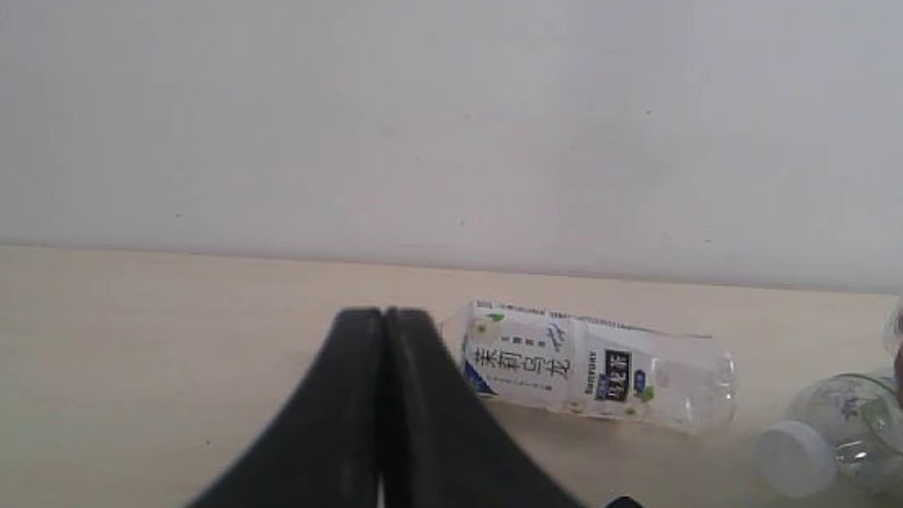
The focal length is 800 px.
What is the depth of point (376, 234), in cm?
72.6
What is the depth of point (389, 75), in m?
0.68
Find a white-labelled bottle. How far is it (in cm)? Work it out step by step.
Location: (551, 360)
Endpoints: (580, 414), (596, 319)
Apparent size = sqrt((596 - 580)^2 + (414 - 319)^2) = 96 px
Physical size ≈ 6.1 cm
Depth = focal length * physical size / apparent size = 800 * 6.1 / 96 = 50.8 cm
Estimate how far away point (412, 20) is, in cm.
66.6
